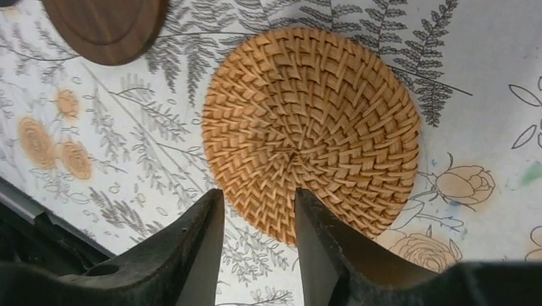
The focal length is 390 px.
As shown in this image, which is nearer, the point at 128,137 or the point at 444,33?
the point at 444,33

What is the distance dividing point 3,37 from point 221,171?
0.177 meters

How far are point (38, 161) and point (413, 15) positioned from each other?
0.864ft

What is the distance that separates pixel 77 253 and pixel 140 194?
10.0cm

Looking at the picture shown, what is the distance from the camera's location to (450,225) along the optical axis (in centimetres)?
15.4

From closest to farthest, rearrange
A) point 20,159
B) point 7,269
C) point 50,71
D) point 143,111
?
1. point 7,269
2. point 143,111
3. point 50,71
4. point 20,159

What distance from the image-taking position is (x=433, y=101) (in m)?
0.140

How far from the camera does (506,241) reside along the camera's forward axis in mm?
147

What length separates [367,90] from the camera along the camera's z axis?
14.4cm

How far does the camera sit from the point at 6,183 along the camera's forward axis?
12.54 inches

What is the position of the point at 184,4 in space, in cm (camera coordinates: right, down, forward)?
(-3.9, -6.6, 17.3)

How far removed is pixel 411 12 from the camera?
13.3 cm

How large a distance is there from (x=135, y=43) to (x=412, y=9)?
124 mm

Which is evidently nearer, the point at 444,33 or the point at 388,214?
the point at 444,33

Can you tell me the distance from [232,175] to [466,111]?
0.334ft

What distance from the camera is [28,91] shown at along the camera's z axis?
9.86 inches

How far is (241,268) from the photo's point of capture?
218 millimetres

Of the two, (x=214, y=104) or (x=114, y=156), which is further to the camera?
(x=114, y=156)

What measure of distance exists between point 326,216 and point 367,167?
5.0 centimetres

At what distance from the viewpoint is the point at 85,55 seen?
0.205m

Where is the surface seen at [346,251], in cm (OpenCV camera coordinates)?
(1.6, 2.2, 8.6)

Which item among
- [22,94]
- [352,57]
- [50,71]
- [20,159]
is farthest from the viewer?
[20,159]

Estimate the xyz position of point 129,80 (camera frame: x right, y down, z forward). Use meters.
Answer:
(-0.075, -0.038, 0.205)
